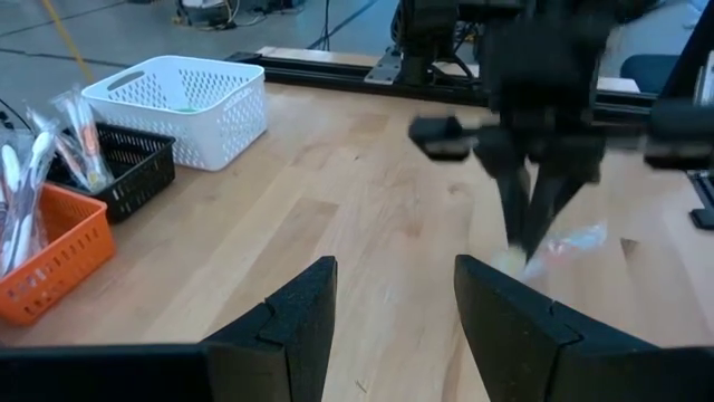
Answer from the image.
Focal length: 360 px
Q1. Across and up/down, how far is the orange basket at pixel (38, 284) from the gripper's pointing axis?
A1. 27.0 centimetres to the left, 10.3 centimetres down

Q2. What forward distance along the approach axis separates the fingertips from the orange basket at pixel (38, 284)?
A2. about 15.1 centimetres

